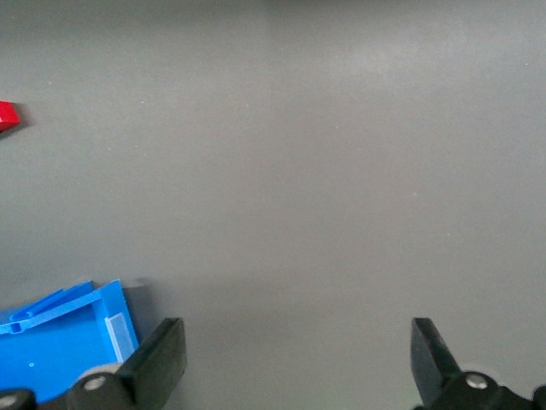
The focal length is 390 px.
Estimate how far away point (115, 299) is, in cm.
60.8
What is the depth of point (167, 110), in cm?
59.8
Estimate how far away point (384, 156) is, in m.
0.609
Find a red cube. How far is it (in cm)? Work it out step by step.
Pixel: (5, 114)
Edges: (7, 102), (7, 130)
Size in pixels = 130 - 102 = 28 px
True size ≈ 4.3 cm
Depth = focal length * true size / size in pixels = 390 * 4.3 / 28 = 59.9 cm
